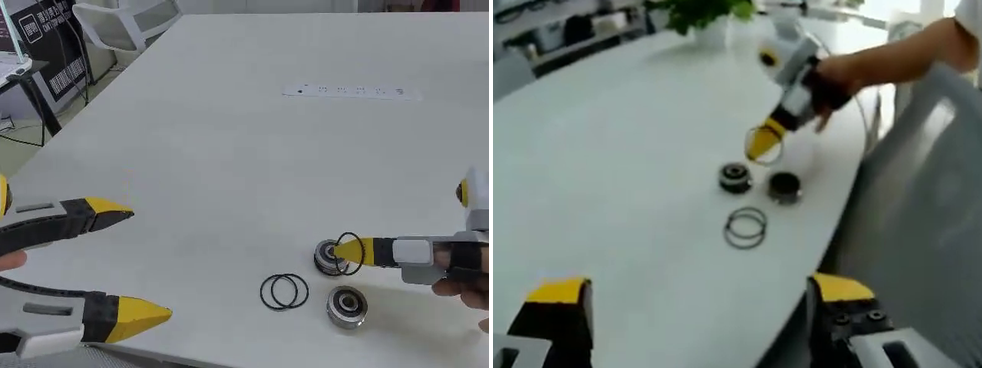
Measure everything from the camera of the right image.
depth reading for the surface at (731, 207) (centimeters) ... 31.1
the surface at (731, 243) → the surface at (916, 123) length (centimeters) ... 27.6
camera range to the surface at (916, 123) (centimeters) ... 28.0
